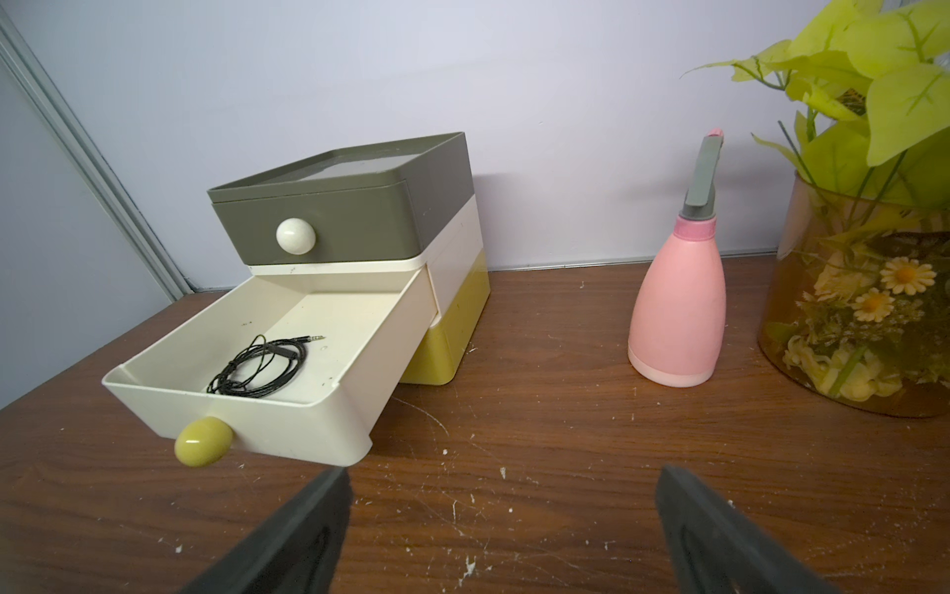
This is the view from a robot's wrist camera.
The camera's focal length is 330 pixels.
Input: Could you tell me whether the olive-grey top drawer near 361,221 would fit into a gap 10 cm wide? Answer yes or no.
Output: Yes.
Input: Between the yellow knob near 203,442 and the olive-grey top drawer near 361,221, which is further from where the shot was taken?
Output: olive-grey top drawer
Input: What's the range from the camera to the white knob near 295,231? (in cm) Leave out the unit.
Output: 29
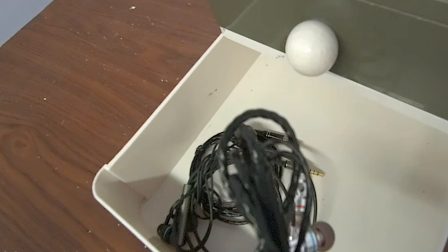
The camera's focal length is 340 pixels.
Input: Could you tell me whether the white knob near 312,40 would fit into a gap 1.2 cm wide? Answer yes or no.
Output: No.
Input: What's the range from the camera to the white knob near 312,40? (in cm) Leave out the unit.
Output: 17
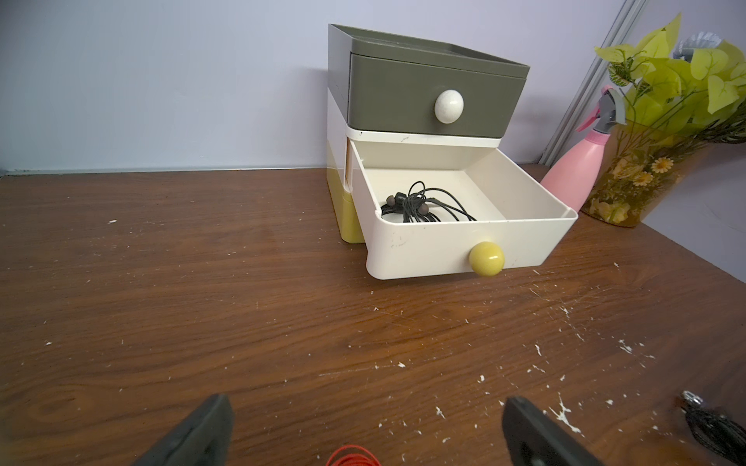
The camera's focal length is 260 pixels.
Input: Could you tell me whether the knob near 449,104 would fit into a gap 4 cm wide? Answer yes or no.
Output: Yes.
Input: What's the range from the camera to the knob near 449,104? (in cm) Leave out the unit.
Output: 27
